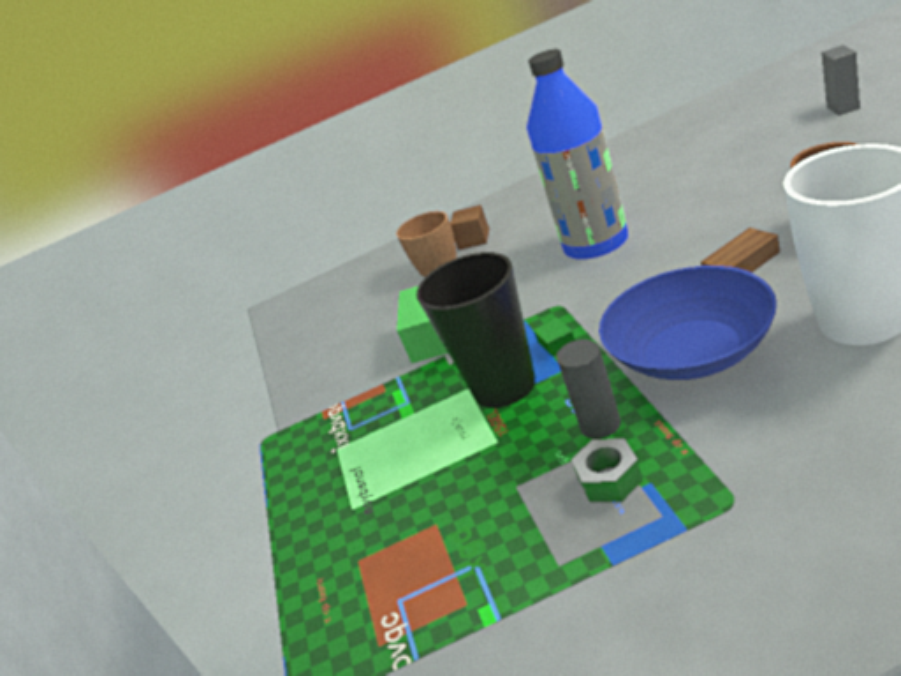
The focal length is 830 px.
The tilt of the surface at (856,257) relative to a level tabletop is 86 deg.
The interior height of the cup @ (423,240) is 5.0 centimetres.
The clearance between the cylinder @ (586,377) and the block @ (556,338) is 8.9 centimetres.
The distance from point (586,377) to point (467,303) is 10.2 centimetres.
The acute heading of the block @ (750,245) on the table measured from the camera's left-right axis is 32 deg.
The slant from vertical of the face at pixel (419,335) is 1 deg.
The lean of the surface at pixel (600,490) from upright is 1 deg.
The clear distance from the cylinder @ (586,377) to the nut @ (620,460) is 2.3 centimetres.
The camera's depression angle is 31 deg.
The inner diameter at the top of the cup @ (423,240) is 5.4 centimetres.
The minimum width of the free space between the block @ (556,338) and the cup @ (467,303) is 2.0 centimetres.
